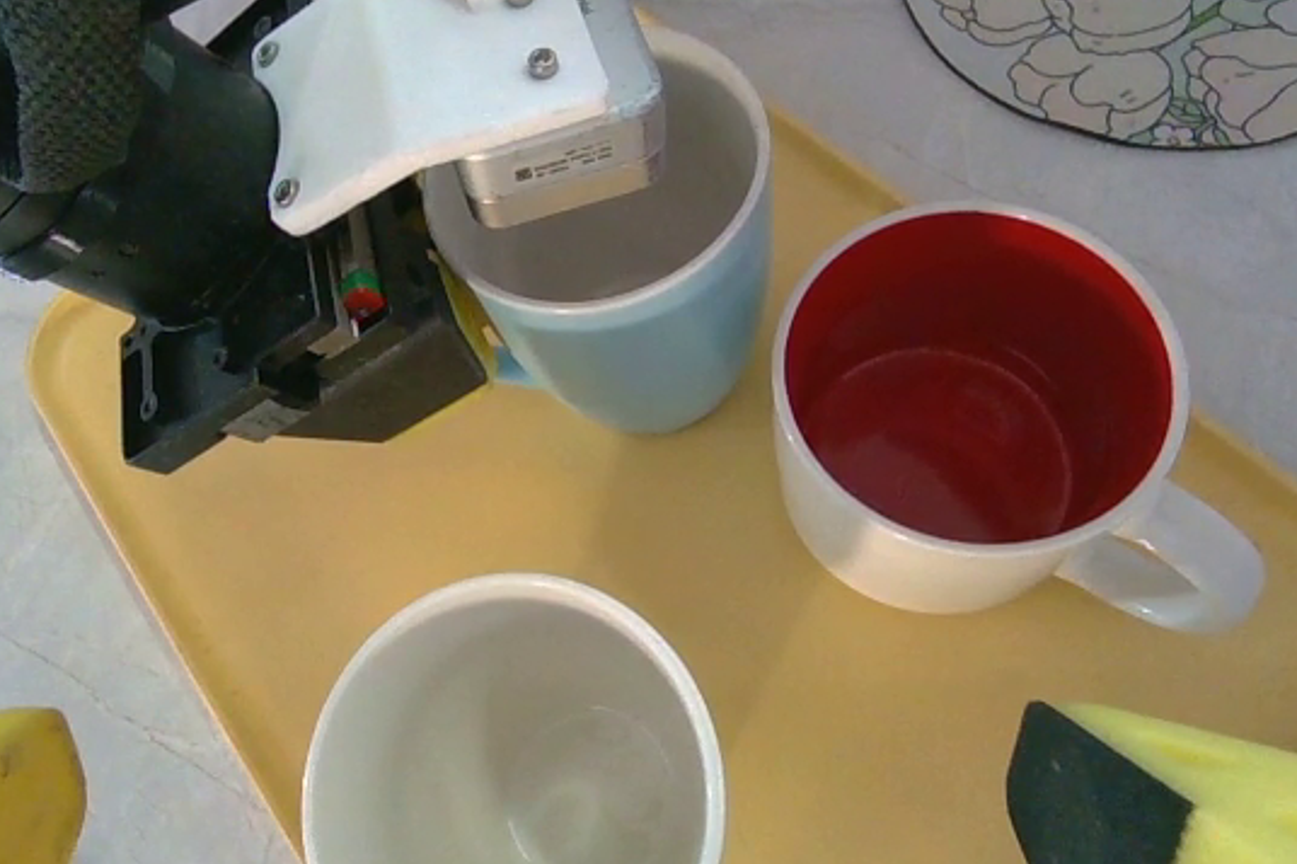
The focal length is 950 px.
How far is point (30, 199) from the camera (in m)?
0.160
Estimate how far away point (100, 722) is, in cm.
31.4
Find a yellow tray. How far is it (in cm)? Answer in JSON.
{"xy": [867, 720], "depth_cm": 25.8}
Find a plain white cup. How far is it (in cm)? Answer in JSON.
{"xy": [519, 780], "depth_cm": 26.6}
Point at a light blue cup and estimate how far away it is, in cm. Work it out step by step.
Location: (625, 303)
Opposite edges: (503, 337), (769, 160)
Apparent size = √((769 − 503)² + (337 − 160)²) = 320 px
Physical size ≈ 6.9 cm
Distance from the camera = focal length × physical size ÷ apparent size = 950 × 6.9 ÷ 320 = 20.5 cm
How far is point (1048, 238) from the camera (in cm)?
21.6
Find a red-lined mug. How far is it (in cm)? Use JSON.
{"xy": [981, 371], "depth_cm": 27.7}
